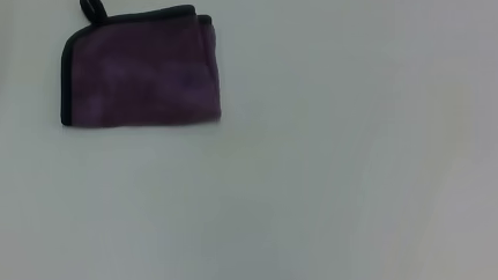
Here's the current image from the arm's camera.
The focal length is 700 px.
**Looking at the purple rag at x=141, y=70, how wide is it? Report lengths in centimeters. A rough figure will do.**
13 centimeters

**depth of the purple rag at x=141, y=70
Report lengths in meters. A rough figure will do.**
0.57 meters

